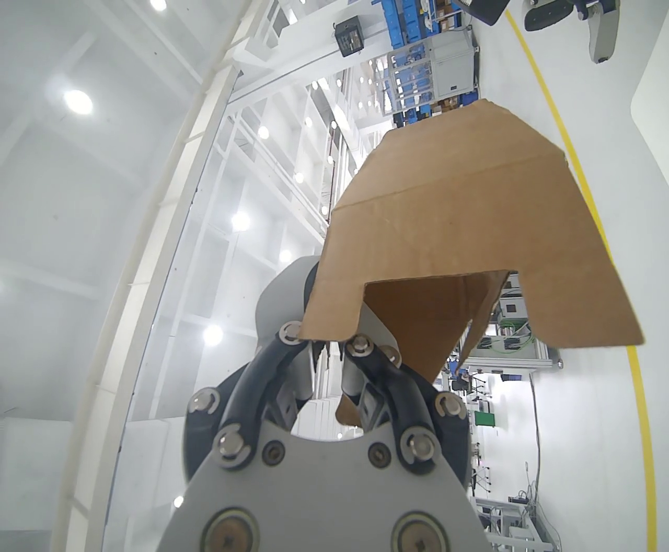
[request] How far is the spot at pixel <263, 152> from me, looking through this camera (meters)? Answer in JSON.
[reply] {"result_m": 6.8}
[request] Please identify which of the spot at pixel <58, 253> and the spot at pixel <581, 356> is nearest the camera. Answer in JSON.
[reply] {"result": "spot at pixel <581, 356>"}
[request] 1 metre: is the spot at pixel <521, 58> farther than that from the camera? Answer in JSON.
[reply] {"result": true}
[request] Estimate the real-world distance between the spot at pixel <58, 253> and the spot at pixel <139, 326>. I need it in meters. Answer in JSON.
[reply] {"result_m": 1.6}
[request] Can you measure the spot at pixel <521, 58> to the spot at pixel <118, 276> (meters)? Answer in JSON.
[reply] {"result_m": 6.4}
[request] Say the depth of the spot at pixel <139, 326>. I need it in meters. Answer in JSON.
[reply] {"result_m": 3.8}
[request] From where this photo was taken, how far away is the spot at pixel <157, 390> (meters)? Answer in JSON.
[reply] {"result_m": 4.3}
